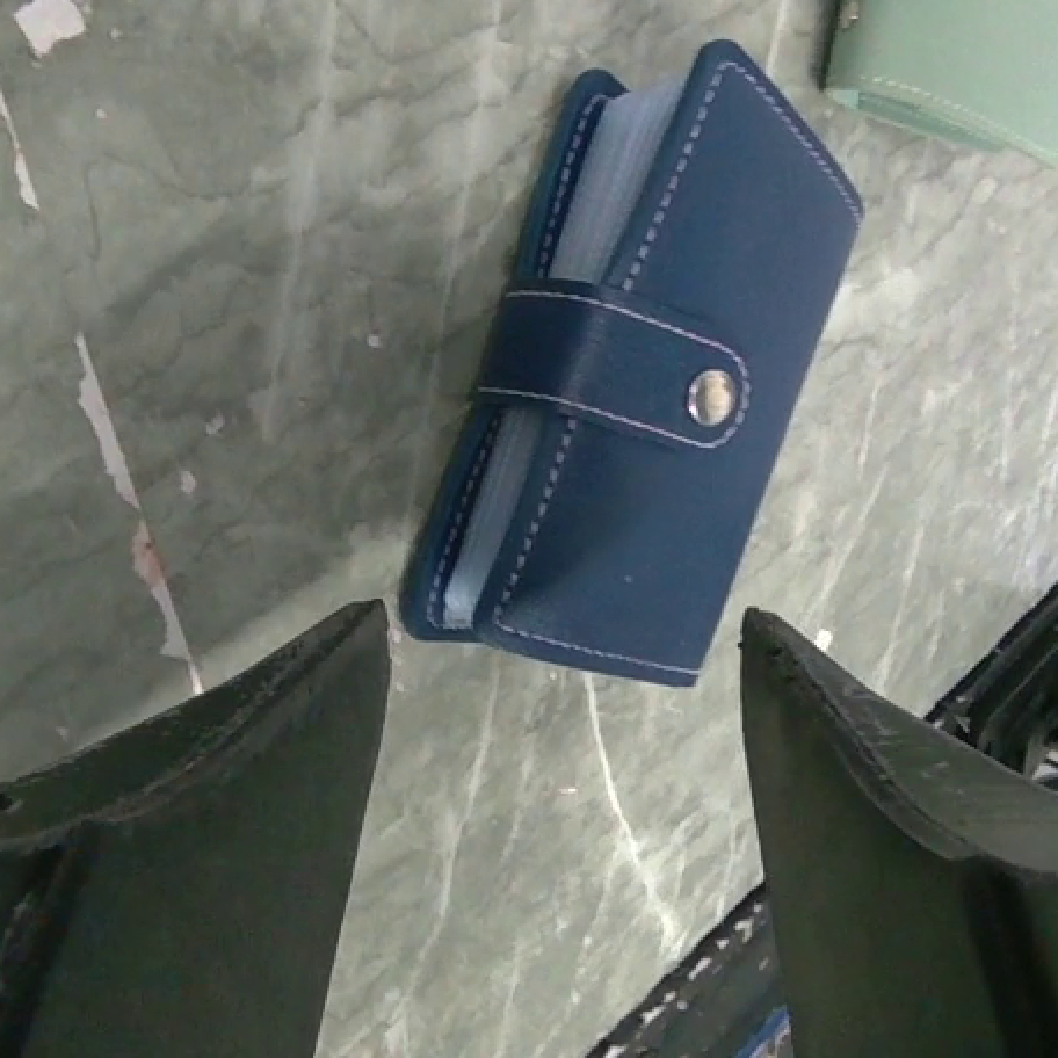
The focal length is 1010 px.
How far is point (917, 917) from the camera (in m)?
0.066
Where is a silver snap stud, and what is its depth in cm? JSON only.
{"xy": [711, 395], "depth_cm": 17.1}
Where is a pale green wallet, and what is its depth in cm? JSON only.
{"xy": [964, 42], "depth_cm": 21.5}
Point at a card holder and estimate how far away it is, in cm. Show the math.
Location: (690, 221)
Opposite edges: (545, 660), (747, 57)
Size in the image = √((747 − 545)² + (660 − 57)²) = 636 px
True size ≈ 10.4 cm
Depth = focal length × true size / size in the image = 1010 × 10.4 / 636 = 16.5 cm
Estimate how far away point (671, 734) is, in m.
0.255
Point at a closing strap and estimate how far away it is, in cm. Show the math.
Location: (602, 356)
Opposite edges: (493, 331), (748, 392)
Size in the image = √((748 − 493)² + (392 − 331)²) = 262 px
True size ≈ 4.5 cm
Depth = focal length × true size / size in the image = 1010 × 4.5 / 262 = 17.3 cm
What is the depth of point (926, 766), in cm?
8.6
